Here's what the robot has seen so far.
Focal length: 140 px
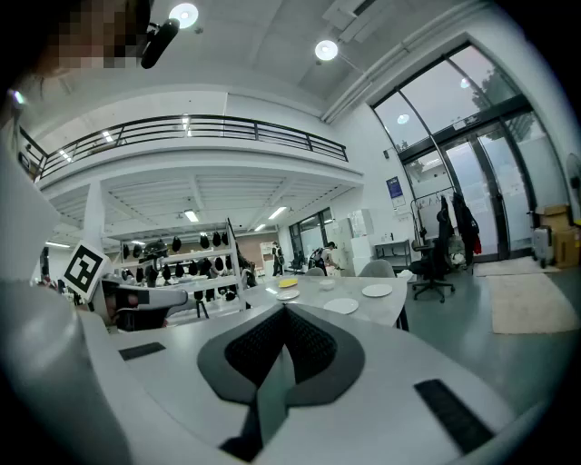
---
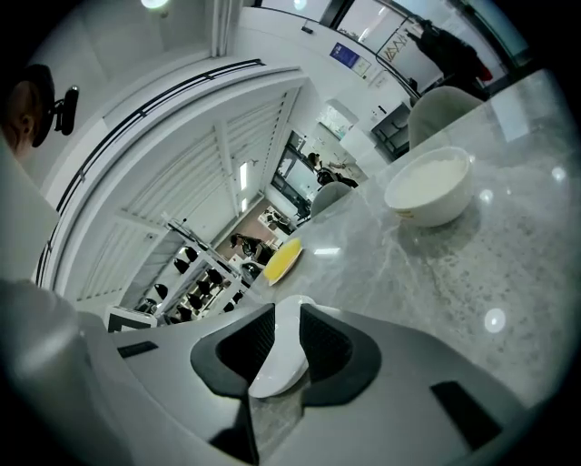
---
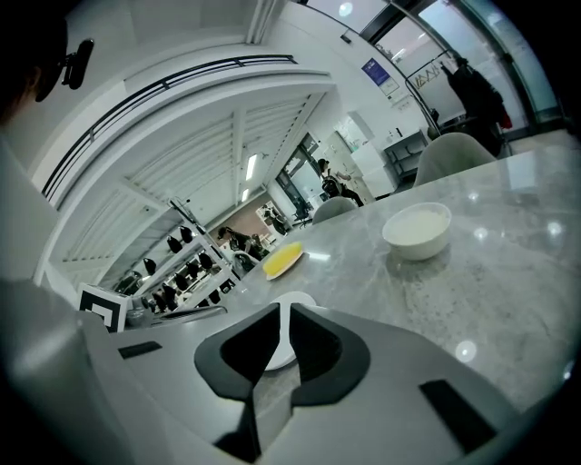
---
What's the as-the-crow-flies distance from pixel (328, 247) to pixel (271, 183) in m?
4.63
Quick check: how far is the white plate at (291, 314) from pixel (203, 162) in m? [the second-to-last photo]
2.86
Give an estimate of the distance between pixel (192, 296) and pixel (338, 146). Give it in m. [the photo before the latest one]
3.47
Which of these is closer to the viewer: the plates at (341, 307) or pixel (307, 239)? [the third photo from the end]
plates at (341, 307)
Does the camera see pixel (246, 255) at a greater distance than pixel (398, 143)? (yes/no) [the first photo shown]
yes
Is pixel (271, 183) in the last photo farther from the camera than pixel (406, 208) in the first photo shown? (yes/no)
yes
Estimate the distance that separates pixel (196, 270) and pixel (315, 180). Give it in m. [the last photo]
4.08
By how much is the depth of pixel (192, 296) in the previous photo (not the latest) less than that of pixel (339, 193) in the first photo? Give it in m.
2.49
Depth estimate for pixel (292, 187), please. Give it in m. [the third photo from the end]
3.51
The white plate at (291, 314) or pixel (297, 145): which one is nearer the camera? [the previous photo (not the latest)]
white plate at (291, 314)
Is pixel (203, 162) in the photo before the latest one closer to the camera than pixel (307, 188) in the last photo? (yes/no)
yes
